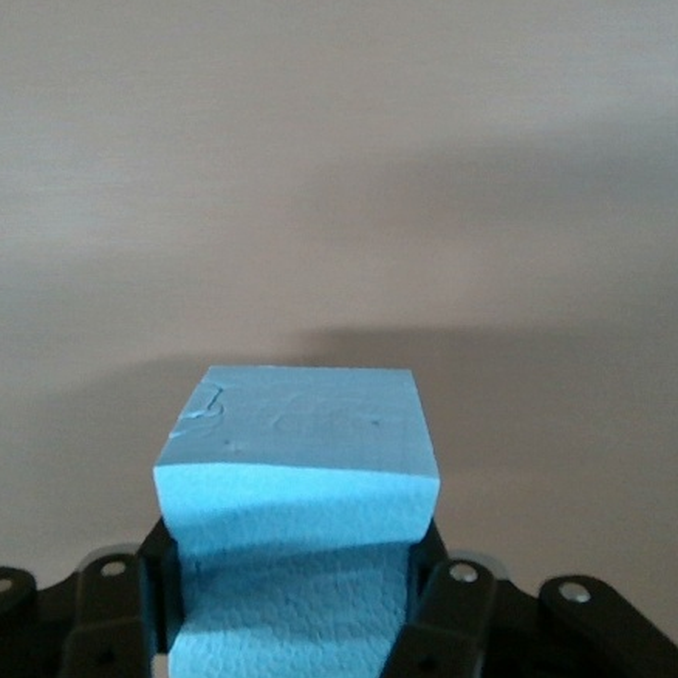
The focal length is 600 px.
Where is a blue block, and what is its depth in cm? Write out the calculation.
Pixel: (297, 471)
Opposite edges: (166, 523), (429, 523)
Apparent size = 429 − 166 = 263 px
Real size ≈ 5.3 cm
Depth = focal length × real size / apparent size = 600 × 5.3 / 263 = 12.1 cm
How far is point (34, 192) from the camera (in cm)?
22.1
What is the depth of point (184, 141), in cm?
21.8
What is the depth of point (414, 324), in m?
0.232
